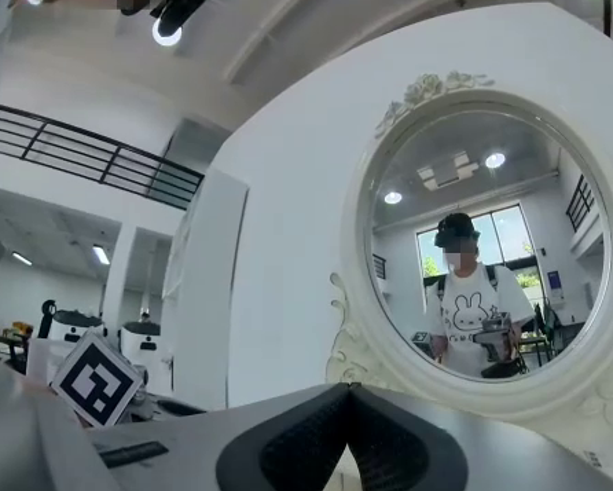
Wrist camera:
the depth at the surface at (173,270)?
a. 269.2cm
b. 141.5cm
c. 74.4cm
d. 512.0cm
b. 141.5cm
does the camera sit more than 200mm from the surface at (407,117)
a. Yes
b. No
a. Yes
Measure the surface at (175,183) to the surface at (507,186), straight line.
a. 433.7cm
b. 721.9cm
a. 433.7cm
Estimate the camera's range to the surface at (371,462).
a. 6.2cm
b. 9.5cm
a. 6.2cm
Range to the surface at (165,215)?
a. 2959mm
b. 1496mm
a. 2959mm
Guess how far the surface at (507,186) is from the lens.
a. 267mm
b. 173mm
a. 267mm
